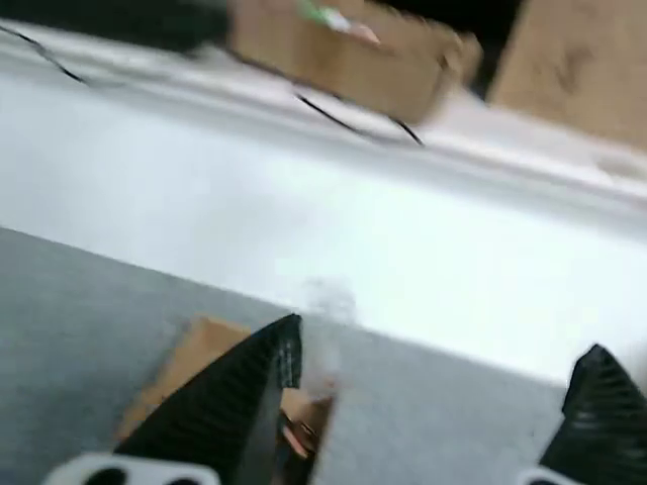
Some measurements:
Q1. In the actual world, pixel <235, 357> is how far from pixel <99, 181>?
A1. Around 47.2 centimeters.

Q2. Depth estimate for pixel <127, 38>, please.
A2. About 39.8 centimeters from the camera.

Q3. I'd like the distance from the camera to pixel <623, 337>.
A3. About 48.9 centimeters.

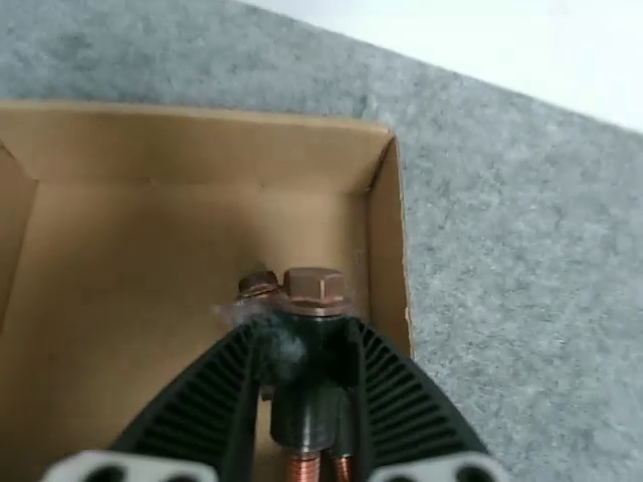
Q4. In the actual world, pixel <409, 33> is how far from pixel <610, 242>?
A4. Around 15.3 centimeters.

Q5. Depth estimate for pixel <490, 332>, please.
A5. About 20.8 centimeters from the camera.

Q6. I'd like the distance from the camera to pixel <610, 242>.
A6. About 23.3 centimeters.

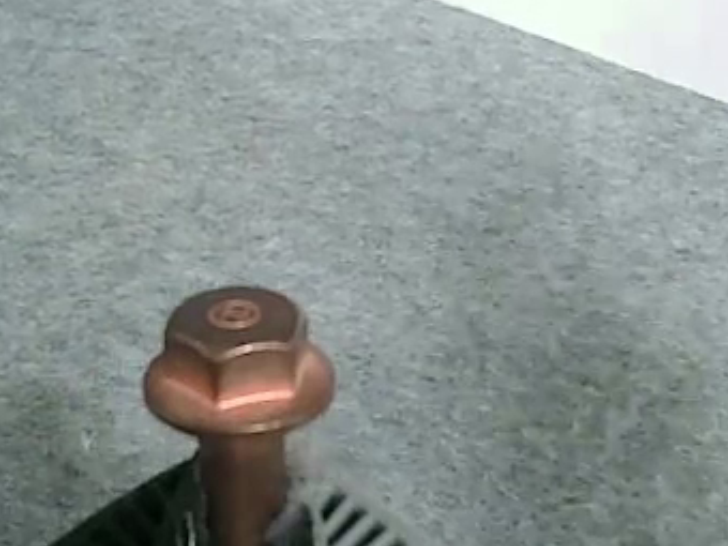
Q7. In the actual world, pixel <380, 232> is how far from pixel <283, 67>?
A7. Around 11.4 centimeters.

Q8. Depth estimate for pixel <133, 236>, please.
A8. About 33.1 centimeters from the camera.

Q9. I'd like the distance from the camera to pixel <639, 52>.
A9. About 46.7 centimeters.

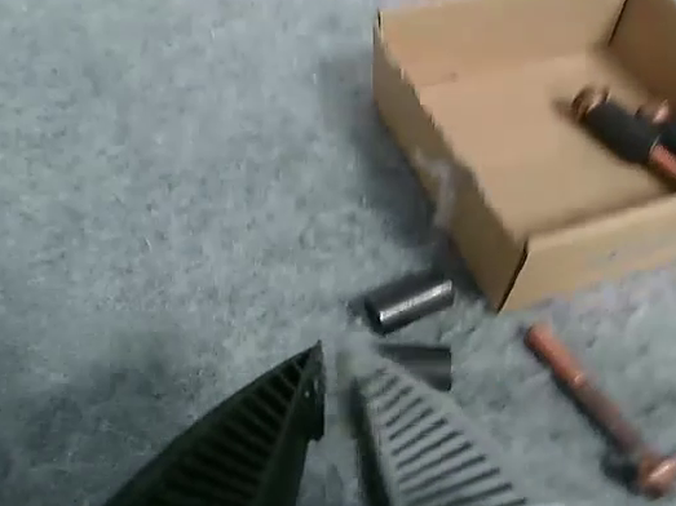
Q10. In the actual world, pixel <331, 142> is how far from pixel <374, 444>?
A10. Around 22.5 centimeters.

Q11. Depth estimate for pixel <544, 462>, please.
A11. About 20.8 centimeters from the camera.

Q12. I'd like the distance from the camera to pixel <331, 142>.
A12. About 30.4 centimeters.

